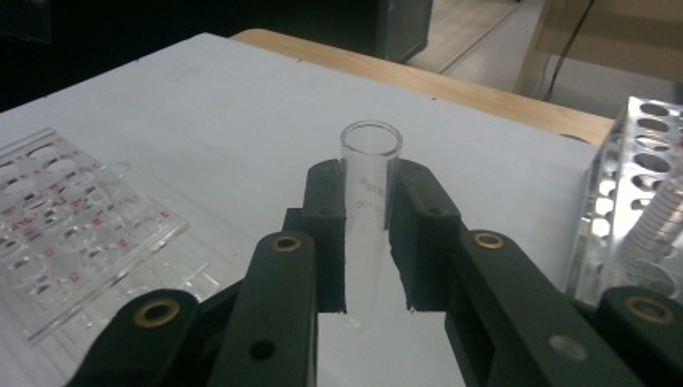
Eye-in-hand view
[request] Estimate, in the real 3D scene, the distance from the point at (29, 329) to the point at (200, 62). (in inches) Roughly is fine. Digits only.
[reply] 17
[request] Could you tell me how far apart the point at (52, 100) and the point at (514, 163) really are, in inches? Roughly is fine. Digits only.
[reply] 21
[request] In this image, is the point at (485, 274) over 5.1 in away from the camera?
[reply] no
